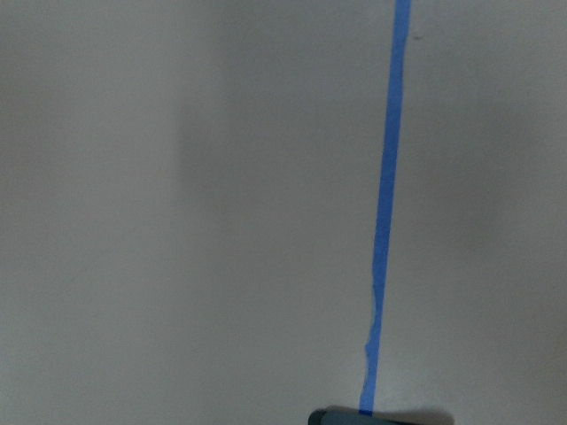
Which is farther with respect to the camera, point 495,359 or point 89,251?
point 89,251

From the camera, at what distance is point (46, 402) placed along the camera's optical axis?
1.136 ft

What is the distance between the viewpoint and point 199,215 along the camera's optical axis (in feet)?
1.007

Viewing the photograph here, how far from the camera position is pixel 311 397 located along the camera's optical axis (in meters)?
0.305

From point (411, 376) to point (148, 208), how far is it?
0.230m

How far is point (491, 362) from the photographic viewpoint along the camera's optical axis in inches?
11.06

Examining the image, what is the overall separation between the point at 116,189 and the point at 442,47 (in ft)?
0.838

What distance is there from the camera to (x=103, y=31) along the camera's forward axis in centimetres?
30.7

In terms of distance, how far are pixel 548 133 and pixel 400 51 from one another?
4.31 inches

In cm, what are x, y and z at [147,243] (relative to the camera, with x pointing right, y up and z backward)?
(-10.5, -2.5, -31.6)

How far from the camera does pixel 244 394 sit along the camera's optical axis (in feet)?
1.030

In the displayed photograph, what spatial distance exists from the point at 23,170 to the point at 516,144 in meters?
0.369

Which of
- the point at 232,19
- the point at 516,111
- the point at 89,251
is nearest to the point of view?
the point at 516,111

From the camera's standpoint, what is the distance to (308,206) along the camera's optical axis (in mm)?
293

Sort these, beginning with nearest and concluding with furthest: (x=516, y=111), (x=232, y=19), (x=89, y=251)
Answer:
(x=516, y=111) < (x=232, y=19) < (x=89, y=251)

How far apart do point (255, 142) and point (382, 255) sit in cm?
12.0

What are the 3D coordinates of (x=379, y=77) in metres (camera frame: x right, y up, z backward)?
(0.065, 0.091, -0.277)

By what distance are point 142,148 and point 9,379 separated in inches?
9.31

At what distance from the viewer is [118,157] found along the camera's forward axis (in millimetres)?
314

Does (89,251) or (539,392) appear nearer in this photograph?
(539,392)

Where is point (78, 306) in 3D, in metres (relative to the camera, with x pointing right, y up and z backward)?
(-0.167, -0.078, -0.333)

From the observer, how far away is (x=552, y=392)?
0.905ft

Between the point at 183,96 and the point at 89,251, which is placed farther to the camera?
the point at 89,251
